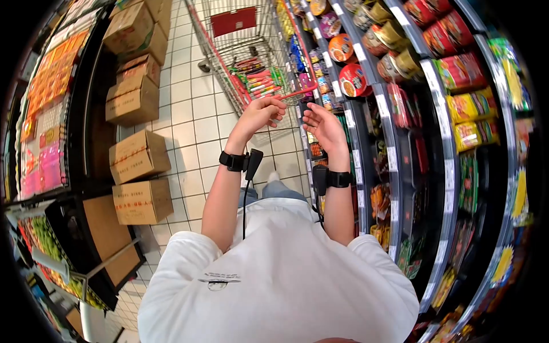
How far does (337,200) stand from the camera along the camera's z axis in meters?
0.380

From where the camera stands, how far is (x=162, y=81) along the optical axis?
4.143 ft

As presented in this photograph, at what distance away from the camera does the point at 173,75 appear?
1.288 metres

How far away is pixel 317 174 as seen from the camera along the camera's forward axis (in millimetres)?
385

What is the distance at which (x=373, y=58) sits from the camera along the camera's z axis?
1.907 feet

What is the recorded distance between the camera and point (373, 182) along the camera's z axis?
2.744 feet

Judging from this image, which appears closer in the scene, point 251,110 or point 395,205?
point 251,110

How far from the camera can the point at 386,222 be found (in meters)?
0.819

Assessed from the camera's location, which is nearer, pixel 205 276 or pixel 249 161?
pixel 205 276

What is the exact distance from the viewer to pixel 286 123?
145.9 centimetres

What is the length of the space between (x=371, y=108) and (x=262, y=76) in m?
0.652

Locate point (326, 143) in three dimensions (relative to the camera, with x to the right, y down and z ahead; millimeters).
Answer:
(129, -64, 396)

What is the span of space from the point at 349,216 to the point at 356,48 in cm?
73.2

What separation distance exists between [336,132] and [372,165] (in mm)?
619

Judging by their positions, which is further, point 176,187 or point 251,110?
point 176,187

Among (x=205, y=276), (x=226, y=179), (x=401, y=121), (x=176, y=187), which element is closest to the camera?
(x=205, y=276)

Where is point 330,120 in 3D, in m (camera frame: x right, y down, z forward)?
(0.132, -0.112, 0.367)

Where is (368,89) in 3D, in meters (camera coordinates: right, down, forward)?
(0.493, -0.410, 0.727)

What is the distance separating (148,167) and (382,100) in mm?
1349

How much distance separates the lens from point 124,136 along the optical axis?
1.187 meters

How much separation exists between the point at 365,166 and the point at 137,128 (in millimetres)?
1786

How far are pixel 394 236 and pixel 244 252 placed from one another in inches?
27.56

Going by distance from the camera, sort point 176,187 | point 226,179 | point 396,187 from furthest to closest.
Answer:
1. point 176,187
2. point 396,187
3. point 226,179
